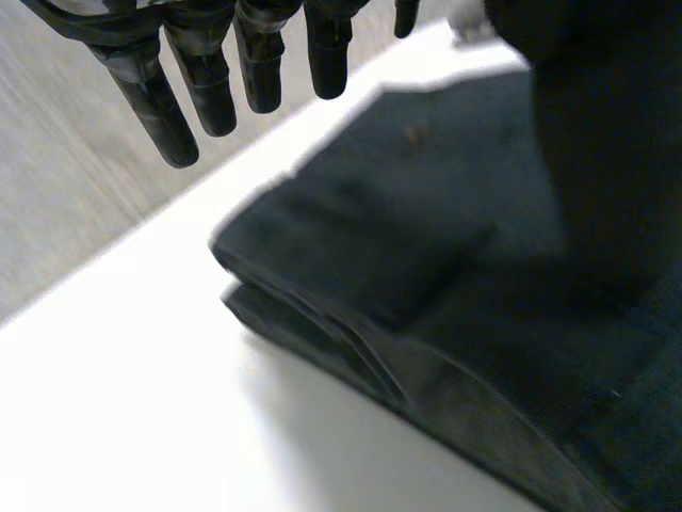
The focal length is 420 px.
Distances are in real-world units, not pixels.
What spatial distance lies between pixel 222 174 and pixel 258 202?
400mm

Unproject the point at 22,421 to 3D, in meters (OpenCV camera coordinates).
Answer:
(-0.231, 0.118, 0.300)

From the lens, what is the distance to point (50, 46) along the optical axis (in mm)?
498

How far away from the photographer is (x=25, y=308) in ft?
1.74

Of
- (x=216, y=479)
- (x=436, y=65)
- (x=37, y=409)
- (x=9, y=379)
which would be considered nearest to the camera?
(x=216, y=479)

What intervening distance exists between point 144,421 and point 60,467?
57 mm

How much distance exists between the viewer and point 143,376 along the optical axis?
275 millimetres

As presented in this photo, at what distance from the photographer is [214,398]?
0.743 ft

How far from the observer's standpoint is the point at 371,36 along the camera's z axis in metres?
0.77

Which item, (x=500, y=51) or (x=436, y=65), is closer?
(x=500, y=51)

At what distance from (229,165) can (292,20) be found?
26.6 cm

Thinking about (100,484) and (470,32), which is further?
(470,32)

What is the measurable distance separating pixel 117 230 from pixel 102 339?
0.28m

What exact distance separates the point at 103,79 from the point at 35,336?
1.084ft

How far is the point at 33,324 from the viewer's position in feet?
1.53

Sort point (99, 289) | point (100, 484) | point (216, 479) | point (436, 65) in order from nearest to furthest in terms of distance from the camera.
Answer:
point (216, 479) < point (100, 484) < point (99, 289) < point (436, 65)

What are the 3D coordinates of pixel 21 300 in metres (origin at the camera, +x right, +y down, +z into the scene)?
(-0.408, 0.052, 0.528)

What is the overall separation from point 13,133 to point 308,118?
375mm

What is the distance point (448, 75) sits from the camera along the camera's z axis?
48.8 centimetres

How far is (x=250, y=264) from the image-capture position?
0.674 feet

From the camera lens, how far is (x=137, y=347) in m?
0.31

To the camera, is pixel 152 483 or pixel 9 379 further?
pixel 9 379

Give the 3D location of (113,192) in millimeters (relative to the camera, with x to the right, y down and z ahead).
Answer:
(-313, -92, 569)
